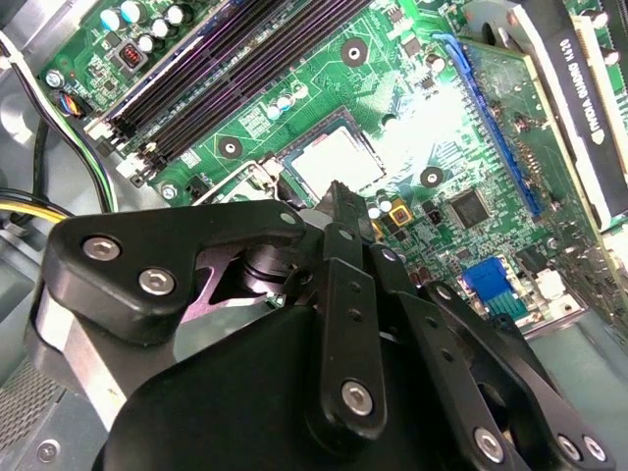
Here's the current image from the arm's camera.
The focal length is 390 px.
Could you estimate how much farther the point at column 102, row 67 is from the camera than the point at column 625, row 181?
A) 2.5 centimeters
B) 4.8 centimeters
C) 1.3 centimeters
B
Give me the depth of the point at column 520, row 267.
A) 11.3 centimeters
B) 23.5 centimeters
B
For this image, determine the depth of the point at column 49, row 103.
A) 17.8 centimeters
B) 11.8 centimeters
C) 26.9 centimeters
A
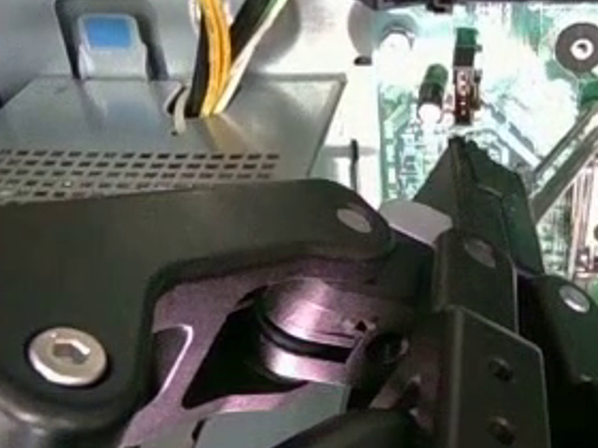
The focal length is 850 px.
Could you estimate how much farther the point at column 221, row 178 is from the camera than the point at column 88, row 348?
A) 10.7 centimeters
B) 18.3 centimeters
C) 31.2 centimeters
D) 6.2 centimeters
A
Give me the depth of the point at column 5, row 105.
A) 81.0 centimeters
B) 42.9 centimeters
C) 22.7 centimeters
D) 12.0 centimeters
C
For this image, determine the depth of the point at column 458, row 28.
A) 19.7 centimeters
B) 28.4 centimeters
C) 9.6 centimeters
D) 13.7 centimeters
A
